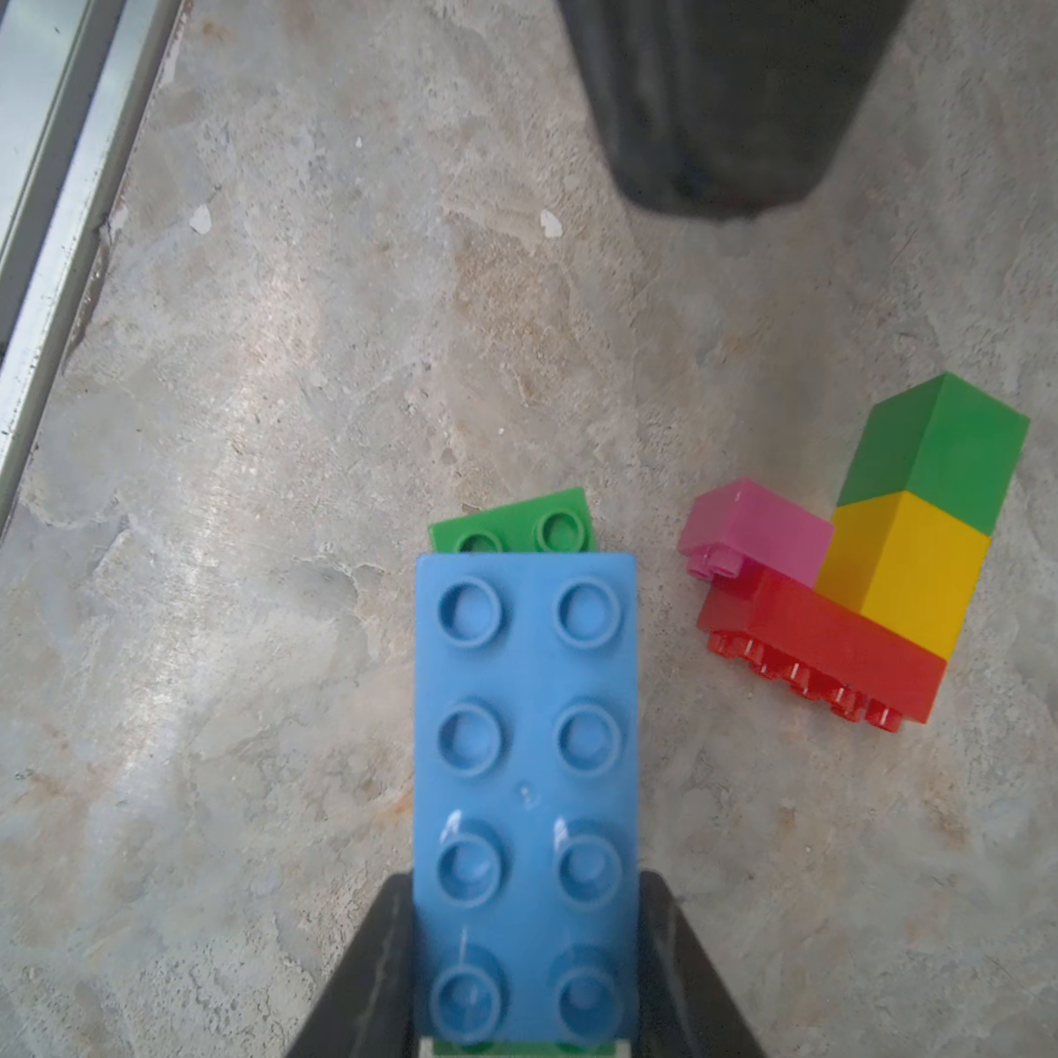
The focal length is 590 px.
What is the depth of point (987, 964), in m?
0.212
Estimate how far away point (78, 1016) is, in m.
0.168
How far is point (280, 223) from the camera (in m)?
0.194
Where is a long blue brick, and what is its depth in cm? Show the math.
Position in the image: (528, 779)
Endpoints: (415, 800), (637, 800)
Size in pixels = 637 - 415 = 222 px
Real size: about 3.1 cm
Distance = focal length * real size / size in pixels = 590 * 3.1 / 222 = 8.2 cm
